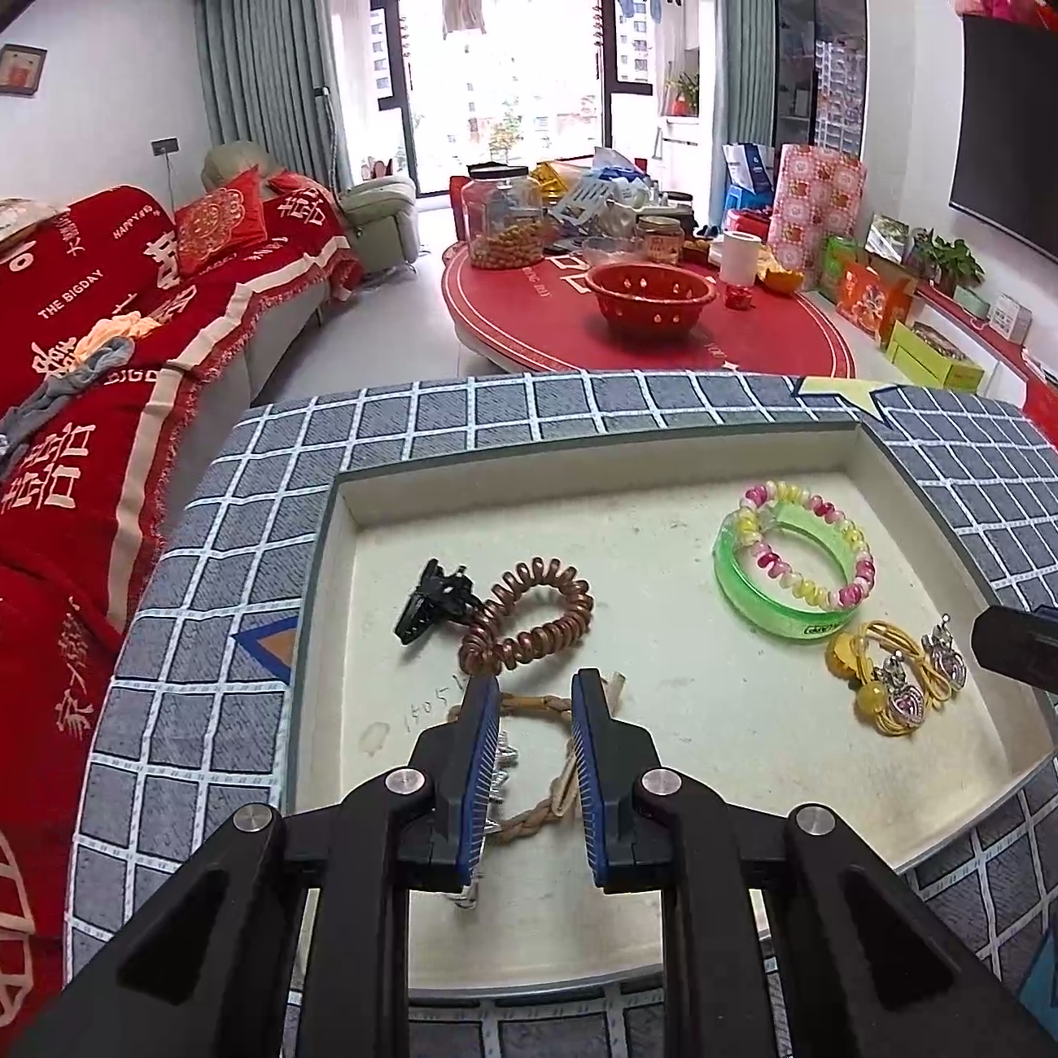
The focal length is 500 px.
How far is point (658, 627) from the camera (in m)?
0.198
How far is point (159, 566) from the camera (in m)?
0.233
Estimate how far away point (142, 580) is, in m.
0.650
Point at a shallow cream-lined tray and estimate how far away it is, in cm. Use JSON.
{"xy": [745, 710], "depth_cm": 17.1}
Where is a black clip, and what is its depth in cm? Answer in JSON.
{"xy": [443, 596], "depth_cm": 19.1}
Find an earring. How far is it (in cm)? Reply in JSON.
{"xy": [940, 648], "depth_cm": 17.5}
